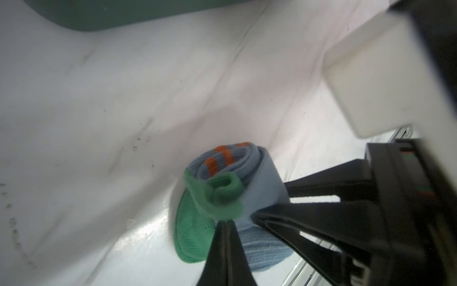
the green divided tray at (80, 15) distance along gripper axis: 40 millimeters
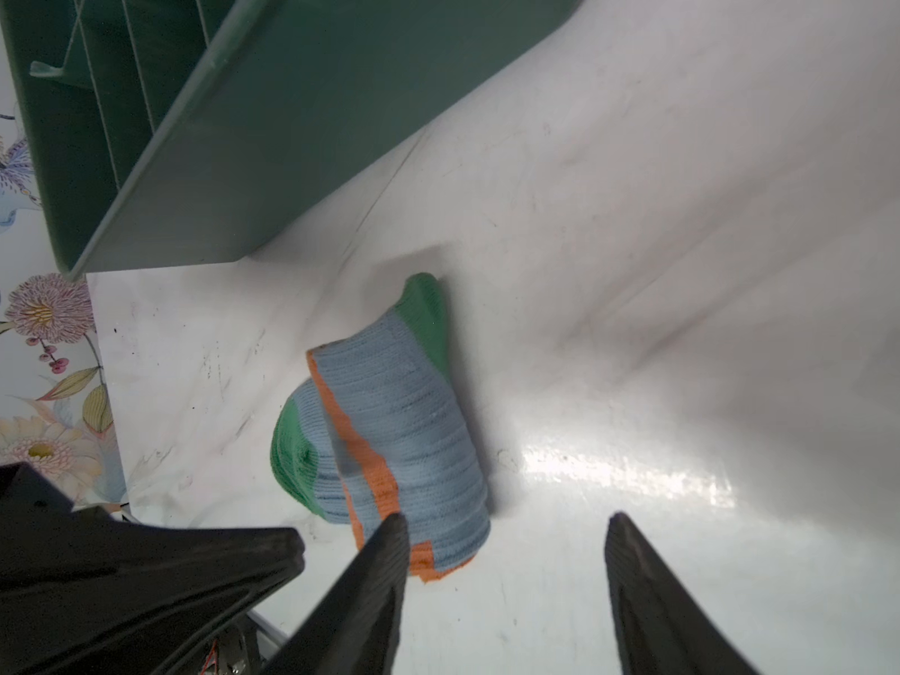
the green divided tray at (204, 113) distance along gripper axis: 59 millimeters
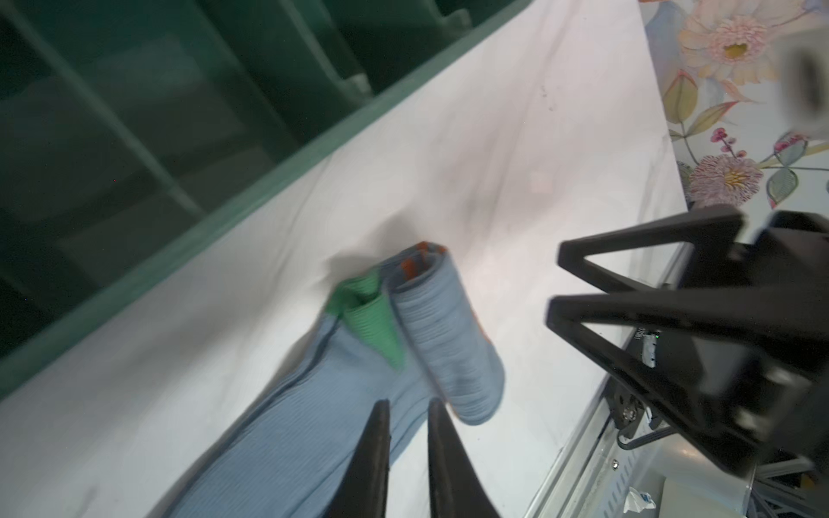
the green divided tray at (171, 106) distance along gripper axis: 82 millimeters
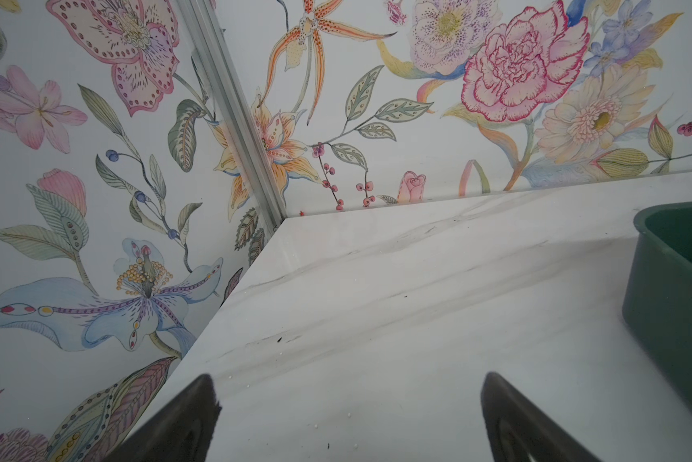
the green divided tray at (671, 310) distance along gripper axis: 66 millimeters
